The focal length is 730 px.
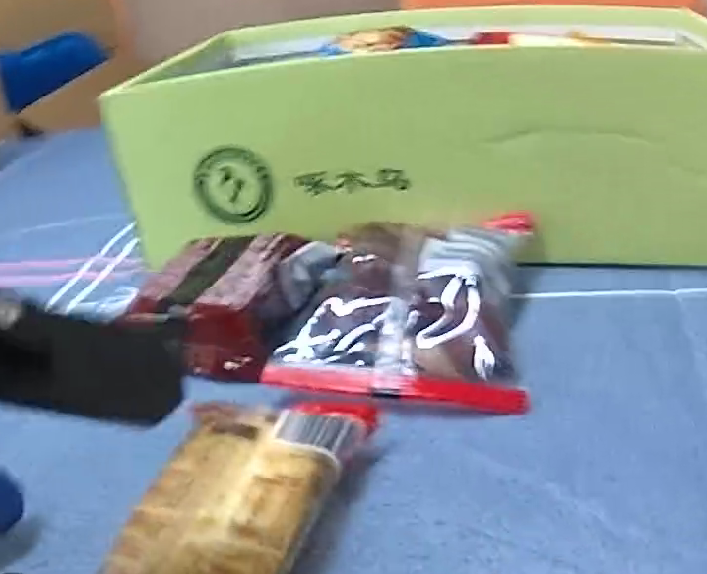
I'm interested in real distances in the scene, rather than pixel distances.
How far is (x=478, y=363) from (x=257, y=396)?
0.222 feet

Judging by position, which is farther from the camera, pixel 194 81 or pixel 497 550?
pixel 194 81

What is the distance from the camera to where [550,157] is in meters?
0.263

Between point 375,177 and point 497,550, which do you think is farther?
point 375,177

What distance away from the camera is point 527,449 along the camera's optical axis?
18.3cm

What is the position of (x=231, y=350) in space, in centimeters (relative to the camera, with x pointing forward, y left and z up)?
(22.7, 3.8, -2.0)

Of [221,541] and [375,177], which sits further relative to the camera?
[375,177]

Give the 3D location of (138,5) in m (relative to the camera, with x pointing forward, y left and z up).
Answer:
(0.932, 0.279, 0.398)

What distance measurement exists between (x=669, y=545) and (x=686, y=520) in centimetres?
1.0

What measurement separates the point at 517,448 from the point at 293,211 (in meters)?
0.144

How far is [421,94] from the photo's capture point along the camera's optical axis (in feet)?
0.858

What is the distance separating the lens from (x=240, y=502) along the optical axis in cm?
14.5

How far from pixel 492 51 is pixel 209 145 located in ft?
0.374

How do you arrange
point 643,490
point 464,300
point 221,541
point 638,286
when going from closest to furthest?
point 221,541 < point 643,490 < point 464,300 < point 638,286

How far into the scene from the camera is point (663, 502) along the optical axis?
0.159 m

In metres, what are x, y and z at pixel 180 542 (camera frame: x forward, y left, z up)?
(0.137, 0.034, -0.051)

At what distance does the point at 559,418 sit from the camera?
19.2 cm

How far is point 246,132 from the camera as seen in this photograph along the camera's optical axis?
0.277 metres

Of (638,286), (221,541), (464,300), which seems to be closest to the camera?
(221,541)

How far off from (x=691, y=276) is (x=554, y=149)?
7.0 centimetres

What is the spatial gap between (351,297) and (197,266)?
2.35 inches

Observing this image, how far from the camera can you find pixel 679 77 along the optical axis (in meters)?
0.241

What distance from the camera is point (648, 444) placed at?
17.8 cm
